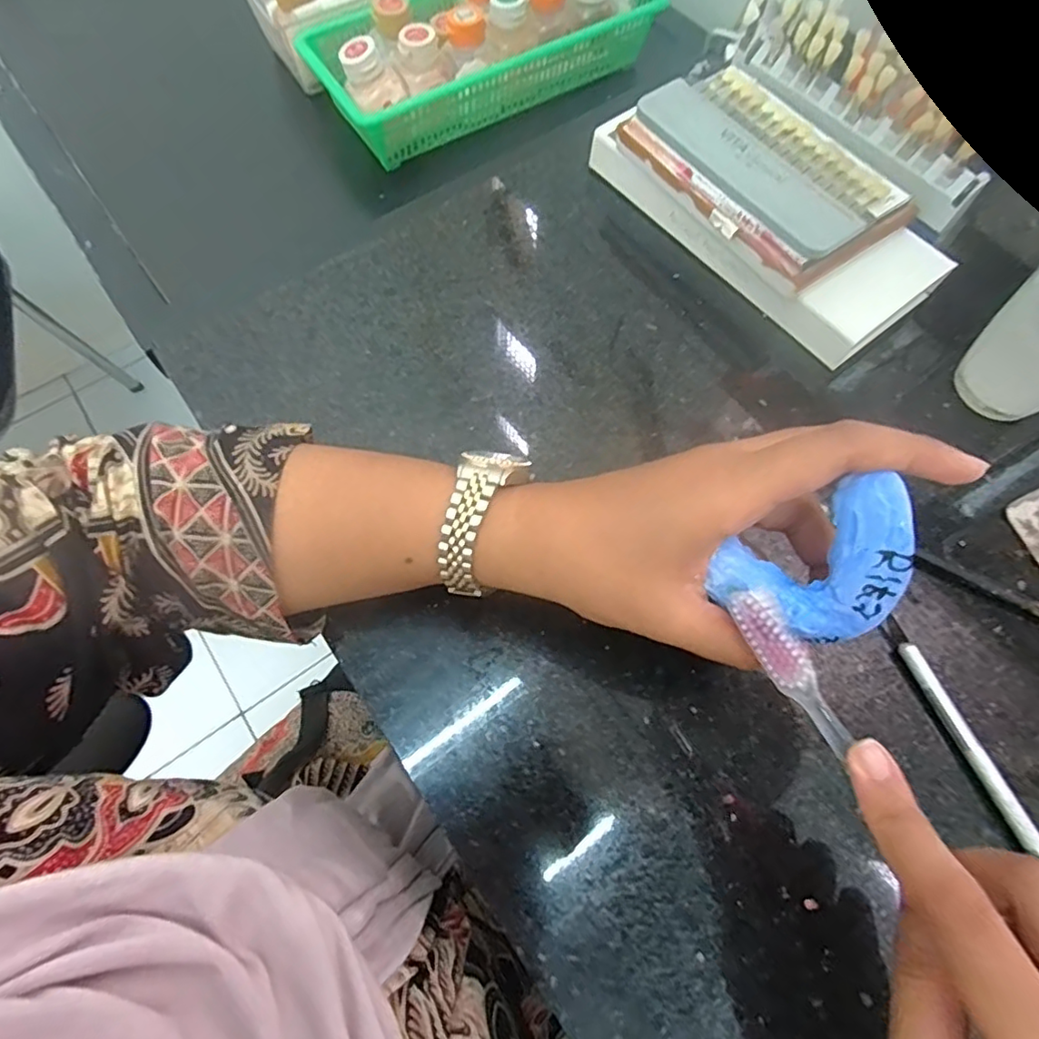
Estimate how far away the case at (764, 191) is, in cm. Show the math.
Opposite edges: (646, 95), (858, 254)
Physical size ≈ 15.4 cm
Apparent size = √((858 − 646)² + (254 − 95)²) = 265 px
Focal length ≈ 580 px
Distance from the camera = focal length × physical size / apparent size = 580 × 15.4 / 265 = 33.7 cm
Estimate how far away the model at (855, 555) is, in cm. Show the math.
Opposite edges: (710, 598), (909, 493)
Physical size ≈ 7.9 cm
Apparent size = √((909 − 710)² + (598 − 493)²) = 225 px
Distance from the camera = focal length × physical size / apparent size = 580 × 7.9 / 225 = 20.4 cm
